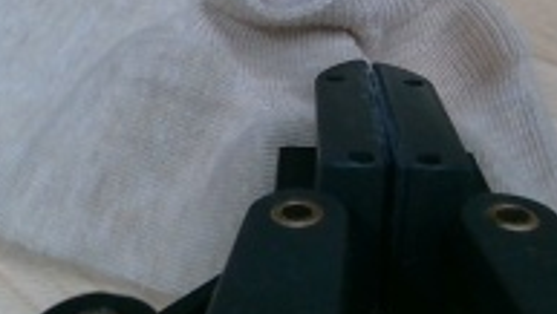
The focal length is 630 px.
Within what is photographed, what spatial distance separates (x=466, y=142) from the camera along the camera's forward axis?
9.8 cm

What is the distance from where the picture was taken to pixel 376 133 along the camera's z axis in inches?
3.19

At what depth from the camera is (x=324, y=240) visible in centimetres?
6.7

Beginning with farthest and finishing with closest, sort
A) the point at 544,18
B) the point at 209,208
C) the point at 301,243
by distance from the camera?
the point at 544,18, the point at 209,208, the point at 301,243

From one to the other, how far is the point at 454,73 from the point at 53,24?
0.220 ft

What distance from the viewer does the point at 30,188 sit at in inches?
3.75

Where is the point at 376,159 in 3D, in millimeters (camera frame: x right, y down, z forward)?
(12, 0, 76)

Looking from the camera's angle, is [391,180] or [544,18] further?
[544,18]

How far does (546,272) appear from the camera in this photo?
6.1 centimetres

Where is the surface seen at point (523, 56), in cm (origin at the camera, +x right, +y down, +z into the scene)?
(4.1, -1.7, 10.2)

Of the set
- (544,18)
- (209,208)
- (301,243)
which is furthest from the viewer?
(544,18)

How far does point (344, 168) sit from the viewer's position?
0.07 m

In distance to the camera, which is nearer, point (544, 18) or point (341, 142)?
point (341, 142)

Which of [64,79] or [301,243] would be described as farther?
[64,79]

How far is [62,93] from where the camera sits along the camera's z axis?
0.10 metres

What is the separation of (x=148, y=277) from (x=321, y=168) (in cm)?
3.1

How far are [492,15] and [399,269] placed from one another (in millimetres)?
51

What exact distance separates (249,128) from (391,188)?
2.8 centimetres

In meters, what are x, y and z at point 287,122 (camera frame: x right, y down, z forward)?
(0.001, -0.005, 0.097)

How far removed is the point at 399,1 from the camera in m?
0.11

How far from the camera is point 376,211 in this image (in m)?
0.08
